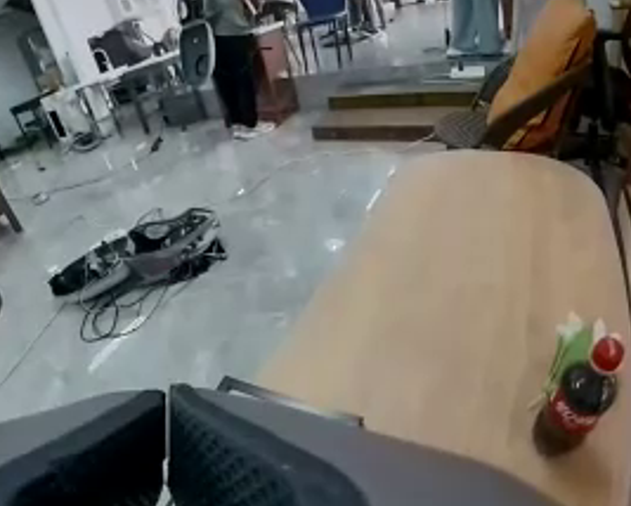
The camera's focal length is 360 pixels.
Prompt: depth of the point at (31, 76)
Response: approximately 3.86 meters

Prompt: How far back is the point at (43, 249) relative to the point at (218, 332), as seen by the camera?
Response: approximately 0.65 meters

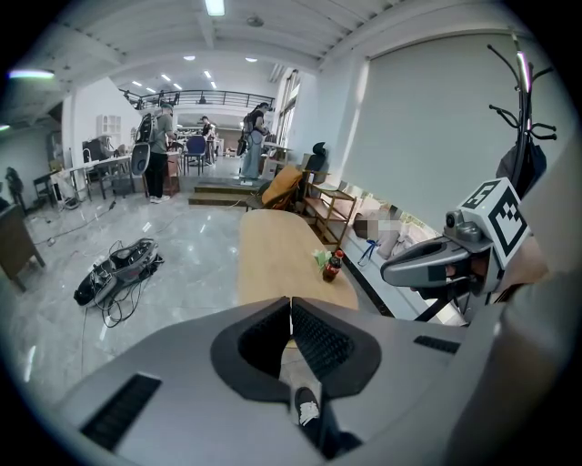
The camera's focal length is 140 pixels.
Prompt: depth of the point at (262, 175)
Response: approximately 2.88 meters

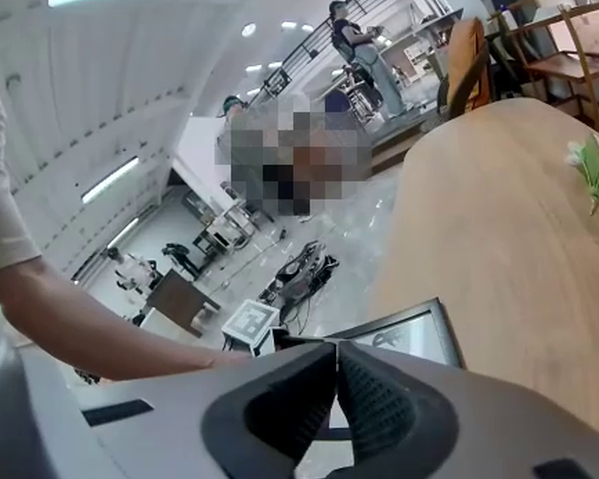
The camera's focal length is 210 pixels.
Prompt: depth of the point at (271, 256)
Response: approximately 2.61 meters

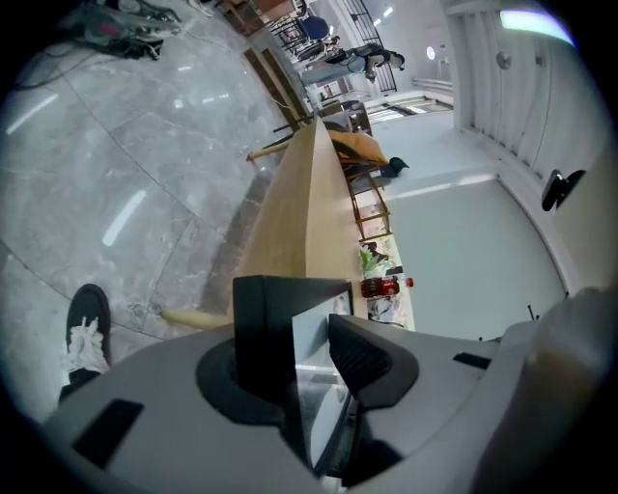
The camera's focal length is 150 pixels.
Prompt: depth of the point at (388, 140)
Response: approximately 2.07 meters

